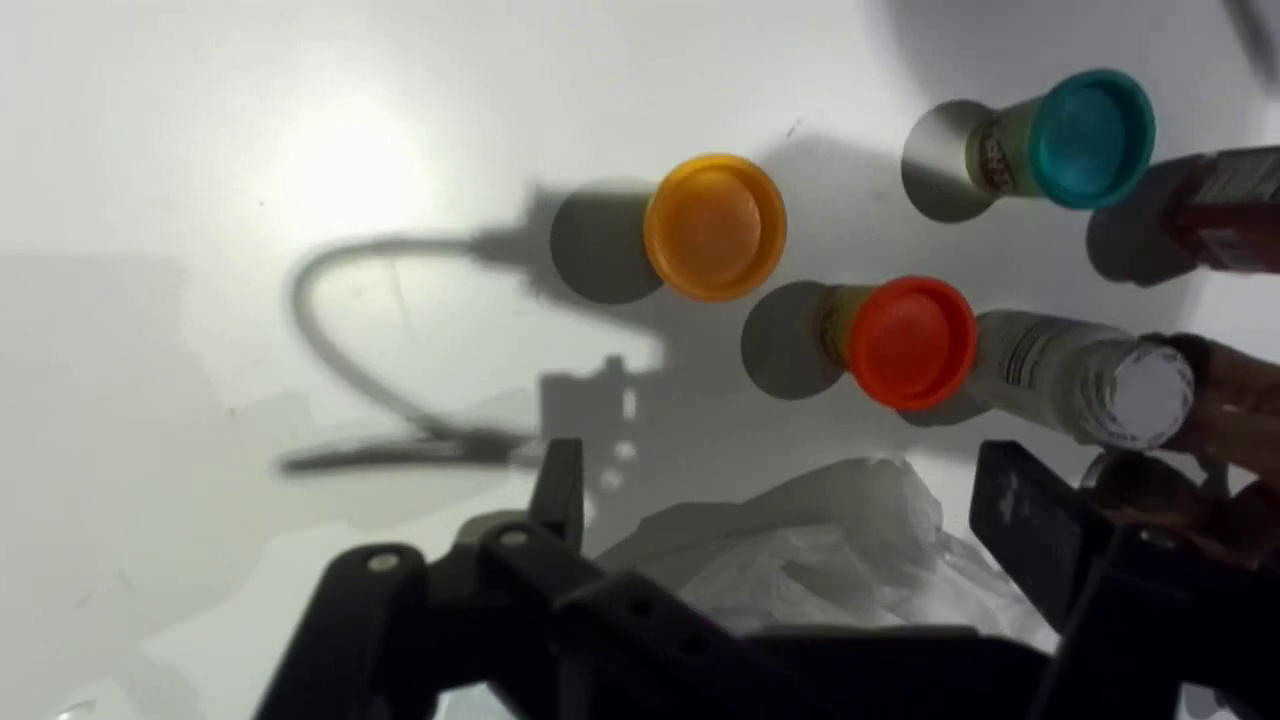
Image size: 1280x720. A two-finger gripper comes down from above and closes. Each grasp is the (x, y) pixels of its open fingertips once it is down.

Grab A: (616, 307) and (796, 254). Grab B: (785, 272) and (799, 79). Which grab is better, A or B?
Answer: A

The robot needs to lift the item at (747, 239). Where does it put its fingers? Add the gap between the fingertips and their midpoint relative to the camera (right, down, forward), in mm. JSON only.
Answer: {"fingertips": [[693, 324], [706, 132]], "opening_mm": 72, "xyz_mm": [21, -50, 277]}

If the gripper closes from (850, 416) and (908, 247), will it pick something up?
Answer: Yes

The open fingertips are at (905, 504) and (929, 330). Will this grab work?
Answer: No

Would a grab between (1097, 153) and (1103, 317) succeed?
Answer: No

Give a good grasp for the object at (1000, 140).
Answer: [[1044, 57], [1045, 234]]

